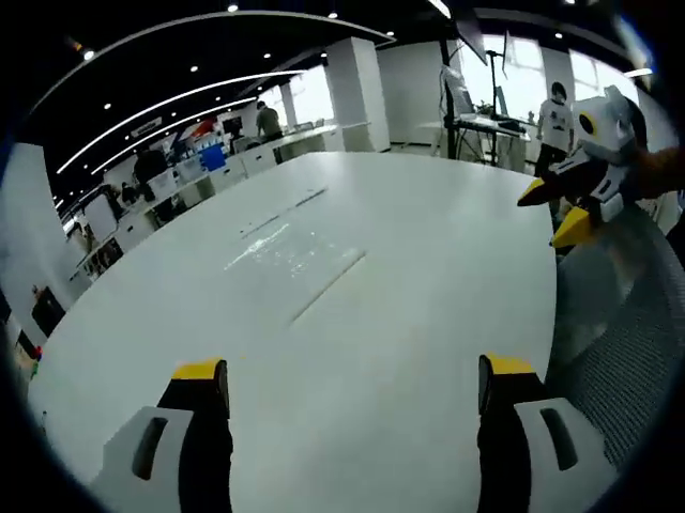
Give the pixel coordinates of the resealable bag.
(280, 241)
Please report the distance between the lens and the spot at (335, 146). In millimetres, please. No need to be exact. Leave out the unit.
3029
